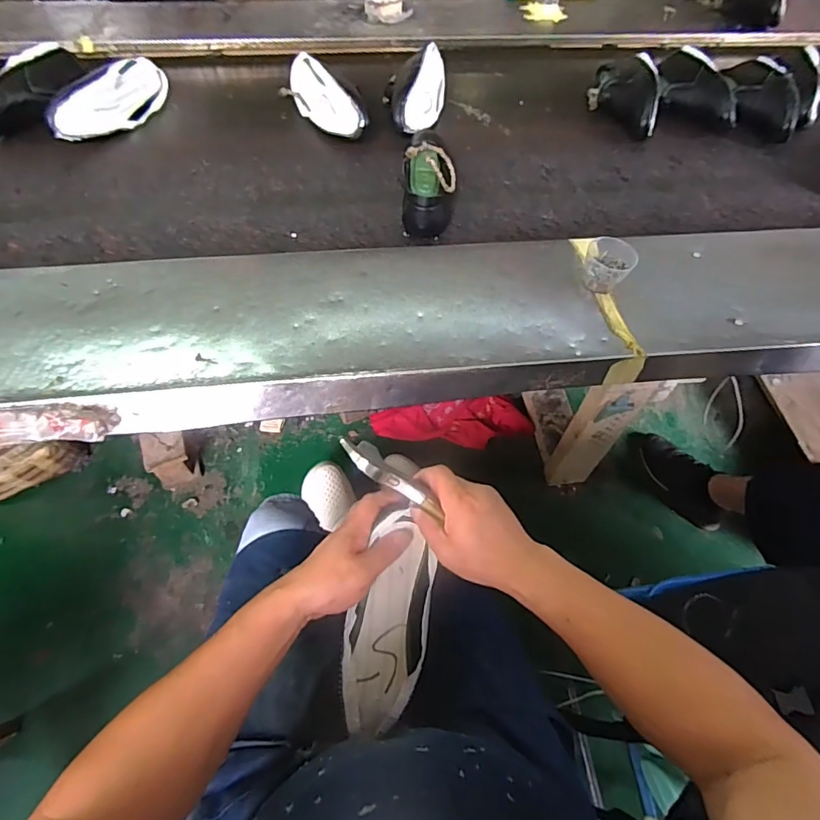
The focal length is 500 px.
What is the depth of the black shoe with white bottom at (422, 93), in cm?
92.5
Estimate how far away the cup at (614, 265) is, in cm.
66.2
